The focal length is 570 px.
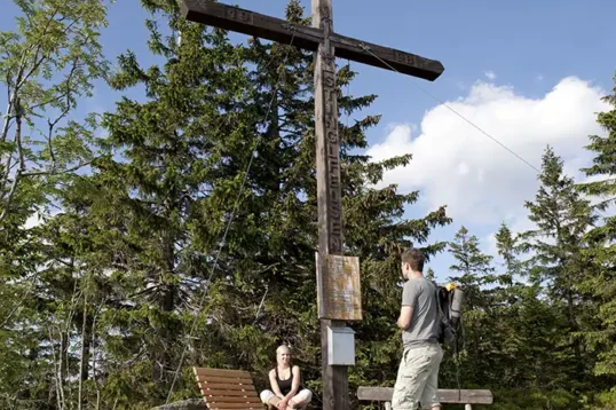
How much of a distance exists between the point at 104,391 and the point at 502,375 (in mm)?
14881

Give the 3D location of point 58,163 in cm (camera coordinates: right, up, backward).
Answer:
(-323, 54, -747)

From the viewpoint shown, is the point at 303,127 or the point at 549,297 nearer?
the point at 303,127

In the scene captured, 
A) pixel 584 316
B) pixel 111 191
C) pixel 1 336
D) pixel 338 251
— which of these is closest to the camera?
pixel 338 251

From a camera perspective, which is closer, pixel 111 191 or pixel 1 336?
pixel 1 336

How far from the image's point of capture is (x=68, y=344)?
1025cm

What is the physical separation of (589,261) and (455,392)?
46.4 ft

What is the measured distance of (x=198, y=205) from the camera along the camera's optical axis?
11.5 meters

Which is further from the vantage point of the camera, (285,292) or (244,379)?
(285,292)

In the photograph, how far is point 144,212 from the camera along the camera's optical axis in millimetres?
11064

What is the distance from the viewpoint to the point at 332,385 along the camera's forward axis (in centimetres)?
550

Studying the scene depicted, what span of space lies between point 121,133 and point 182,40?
2926 millimetres

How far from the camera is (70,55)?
303 inches

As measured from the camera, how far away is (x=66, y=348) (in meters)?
10.4

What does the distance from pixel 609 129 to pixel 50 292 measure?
1573 centimetres

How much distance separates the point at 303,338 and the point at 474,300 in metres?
7.59

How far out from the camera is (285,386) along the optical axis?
7.53 meters

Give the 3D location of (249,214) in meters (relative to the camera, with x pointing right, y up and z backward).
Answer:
(-1.16, -0.19, -11.25)

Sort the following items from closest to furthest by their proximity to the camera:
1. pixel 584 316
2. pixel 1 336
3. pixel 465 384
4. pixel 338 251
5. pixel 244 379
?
pixel 338 251, pixel 1 336, pixel 244 379, pixel 465 384, pixel 584 316

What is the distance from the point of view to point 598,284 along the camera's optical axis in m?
15.6

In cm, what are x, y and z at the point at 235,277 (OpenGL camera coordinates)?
(-146, -147, -1152)

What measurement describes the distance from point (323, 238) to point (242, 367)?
6.59 m

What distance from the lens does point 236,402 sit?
773cm
